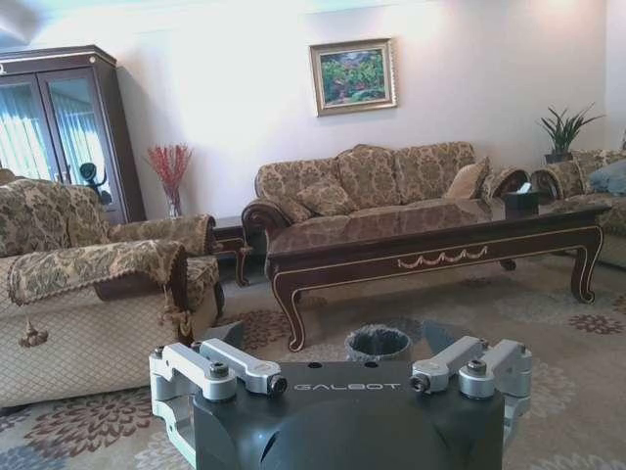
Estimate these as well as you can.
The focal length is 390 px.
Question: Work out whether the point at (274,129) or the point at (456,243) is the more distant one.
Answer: point at (274,129)

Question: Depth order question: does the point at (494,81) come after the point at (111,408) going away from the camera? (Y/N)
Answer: Y.

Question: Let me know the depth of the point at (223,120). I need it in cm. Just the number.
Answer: 365

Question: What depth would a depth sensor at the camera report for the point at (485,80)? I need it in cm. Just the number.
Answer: 377

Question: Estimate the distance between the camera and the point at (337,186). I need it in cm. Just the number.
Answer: 344

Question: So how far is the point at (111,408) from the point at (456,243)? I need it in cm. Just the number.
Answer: 170

